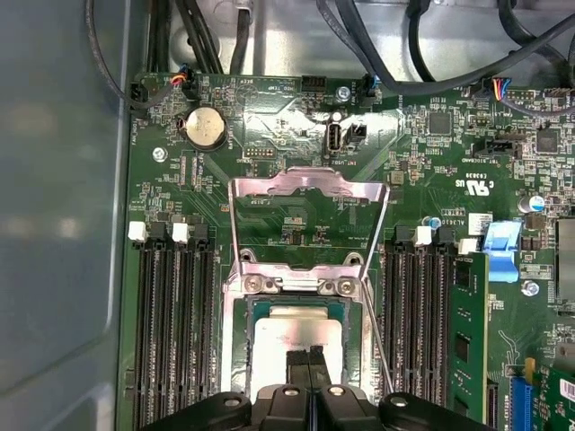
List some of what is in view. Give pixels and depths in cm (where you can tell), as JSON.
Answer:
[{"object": "cover", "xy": [307, 184]}, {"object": "circuit board", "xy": [270, 135], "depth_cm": 18.6}, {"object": "socket", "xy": [235, 360], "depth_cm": 17.9}, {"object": "chip", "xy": [279, 335], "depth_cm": 17.3}, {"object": "lever", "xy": [374, 322], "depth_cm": 18.0}]

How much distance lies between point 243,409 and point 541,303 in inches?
6.65

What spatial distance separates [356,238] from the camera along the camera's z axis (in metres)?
0.184

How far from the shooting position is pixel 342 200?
0.182m

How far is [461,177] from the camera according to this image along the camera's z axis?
187 mm

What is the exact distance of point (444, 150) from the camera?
0.187 meters

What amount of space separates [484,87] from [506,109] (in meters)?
0.023

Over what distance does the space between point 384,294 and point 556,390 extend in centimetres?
8.3

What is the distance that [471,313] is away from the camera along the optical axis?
161mm

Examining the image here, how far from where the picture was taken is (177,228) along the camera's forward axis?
0.540ft

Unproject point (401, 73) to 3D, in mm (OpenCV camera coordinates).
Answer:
(66, -83, 202)

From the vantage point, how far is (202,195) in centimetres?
18.4

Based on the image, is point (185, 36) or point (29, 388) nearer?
point (29, 388)

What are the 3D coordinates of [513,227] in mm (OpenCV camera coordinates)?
(114, 4, 177)

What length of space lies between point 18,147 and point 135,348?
11.1 centimetres

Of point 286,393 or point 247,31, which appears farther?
point 247,31

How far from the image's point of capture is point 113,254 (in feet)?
0.574

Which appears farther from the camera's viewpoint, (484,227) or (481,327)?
(484,227)
